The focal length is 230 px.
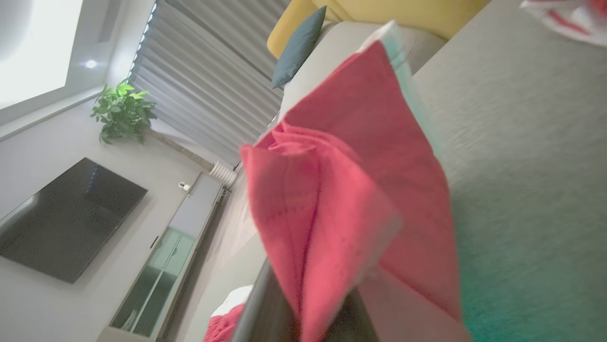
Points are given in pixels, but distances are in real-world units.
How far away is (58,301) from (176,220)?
1078mm

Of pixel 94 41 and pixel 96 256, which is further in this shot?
pixel 94 41

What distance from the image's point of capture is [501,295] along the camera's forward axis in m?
0.107

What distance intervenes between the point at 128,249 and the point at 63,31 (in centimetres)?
220.4

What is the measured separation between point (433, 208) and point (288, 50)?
1.747 metres

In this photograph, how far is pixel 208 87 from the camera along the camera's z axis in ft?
11.587

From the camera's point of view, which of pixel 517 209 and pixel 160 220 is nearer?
pixel 517 209

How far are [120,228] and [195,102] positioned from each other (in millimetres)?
2228

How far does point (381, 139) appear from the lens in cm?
12.3

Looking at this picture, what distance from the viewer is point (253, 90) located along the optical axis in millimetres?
3583

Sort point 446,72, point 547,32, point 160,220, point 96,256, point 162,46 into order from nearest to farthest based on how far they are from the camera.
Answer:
point 547,32 → point 446,72 → point 96,256 → point 160,220 → point 162,46

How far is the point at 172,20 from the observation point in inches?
119.14

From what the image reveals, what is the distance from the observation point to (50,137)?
2388 mm

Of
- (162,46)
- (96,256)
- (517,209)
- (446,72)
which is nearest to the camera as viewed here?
(517,209)

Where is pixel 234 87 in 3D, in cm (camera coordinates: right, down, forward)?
(-106.2, -155.6, 355.1)

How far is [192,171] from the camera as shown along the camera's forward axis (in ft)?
11.183

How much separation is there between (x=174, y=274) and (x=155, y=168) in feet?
5.169

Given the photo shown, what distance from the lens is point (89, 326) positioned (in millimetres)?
1670

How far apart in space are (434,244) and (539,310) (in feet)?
0.156

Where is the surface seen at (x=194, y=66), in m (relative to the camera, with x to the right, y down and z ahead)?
(-1.590, -1.792, 3.355)

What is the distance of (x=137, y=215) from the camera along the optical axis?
2484 mm

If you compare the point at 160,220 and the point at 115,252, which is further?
the point at 160,220

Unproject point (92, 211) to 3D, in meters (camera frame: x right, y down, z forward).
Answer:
(-2.012, 0.203, 2.158)
